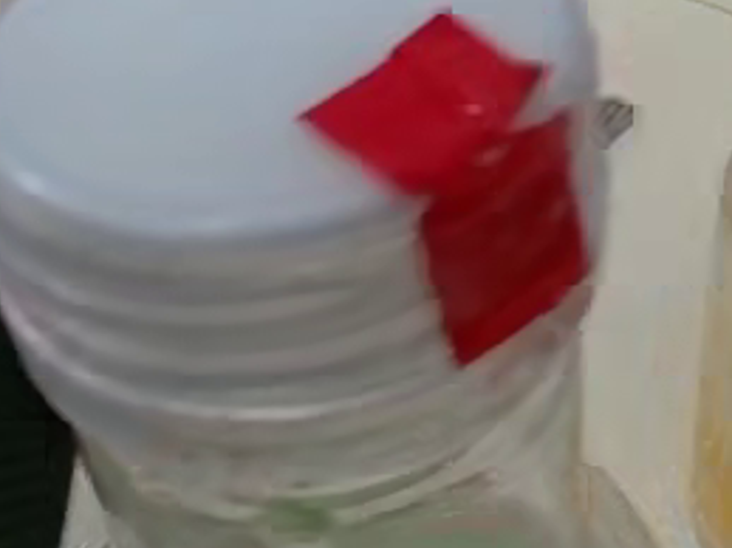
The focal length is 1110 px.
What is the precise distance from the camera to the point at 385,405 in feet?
0.216

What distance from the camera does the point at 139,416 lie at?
0.221 ft

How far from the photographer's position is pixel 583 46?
67mm

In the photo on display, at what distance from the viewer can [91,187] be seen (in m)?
0.062

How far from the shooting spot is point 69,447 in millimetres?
83

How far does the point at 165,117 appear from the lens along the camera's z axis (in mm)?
64

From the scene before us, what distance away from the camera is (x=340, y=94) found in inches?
2.48

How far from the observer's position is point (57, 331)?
0.217 ft

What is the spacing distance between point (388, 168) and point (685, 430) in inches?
8.90

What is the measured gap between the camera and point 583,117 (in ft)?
0.216

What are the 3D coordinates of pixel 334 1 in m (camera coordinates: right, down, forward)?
(-0.002, -0.017, 0.069)

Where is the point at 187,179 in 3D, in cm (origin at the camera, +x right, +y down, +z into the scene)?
(-1.0, -0.5, 6.1)

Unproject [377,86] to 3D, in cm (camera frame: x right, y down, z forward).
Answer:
(0.1, -1.1, 6.3)
